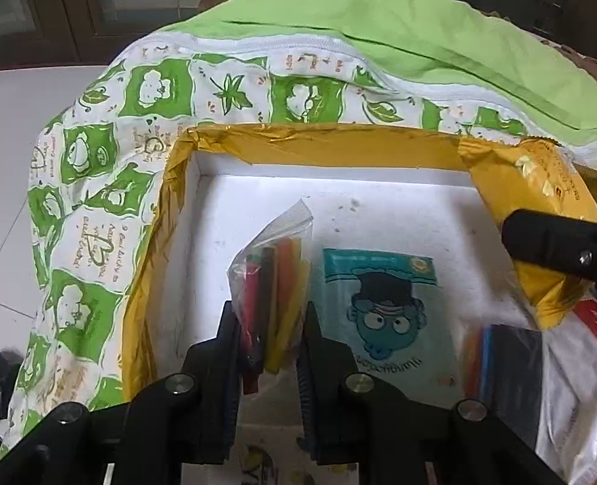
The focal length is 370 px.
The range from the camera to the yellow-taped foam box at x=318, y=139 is 17.2cm.
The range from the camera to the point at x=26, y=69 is 95.1cm.
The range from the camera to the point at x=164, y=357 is 12.9cm.
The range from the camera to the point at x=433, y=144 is 17.8cm.
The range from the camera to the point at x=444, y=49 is 22.4cm.
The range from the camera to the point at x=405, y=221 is 19.3cm.
